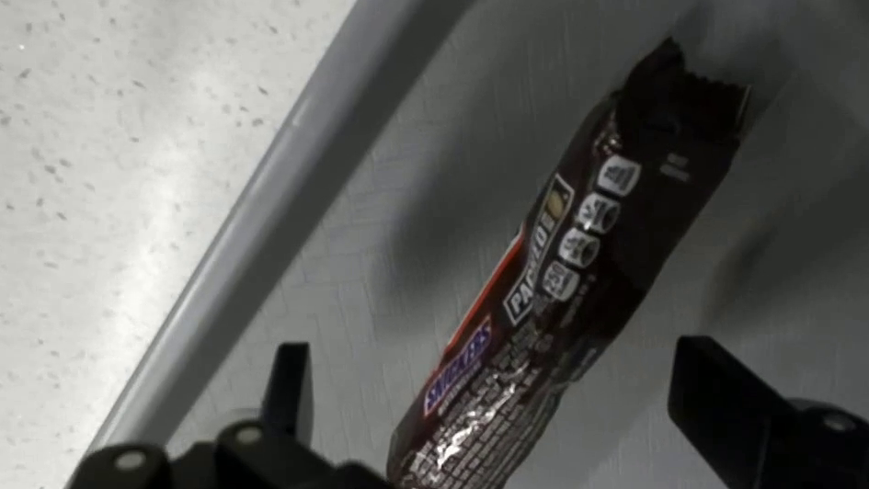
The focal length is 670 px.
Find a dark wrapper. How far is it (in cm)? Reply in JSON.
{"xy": [643, 165], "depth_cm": 13.8}
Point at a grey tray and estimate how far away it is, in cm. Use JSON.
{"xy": [475, 57], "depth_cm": 16.0}
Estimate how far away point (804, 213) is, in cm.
16.4
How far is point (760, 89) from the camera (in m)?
0.153
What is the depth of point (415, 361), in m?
0.199
